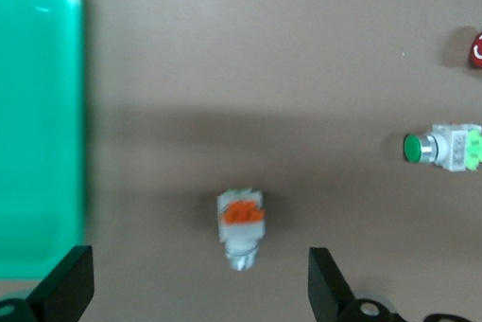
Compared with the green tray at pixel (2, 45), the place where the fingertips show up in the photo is lower.
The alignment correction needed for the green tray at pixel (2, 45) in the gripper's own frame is 17.4 cm to the left and 10.8 cm up.
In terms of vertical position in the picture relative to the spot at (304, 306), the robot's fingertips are further up.
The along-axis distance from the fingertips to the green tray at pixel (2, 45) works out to 14.5 cm.
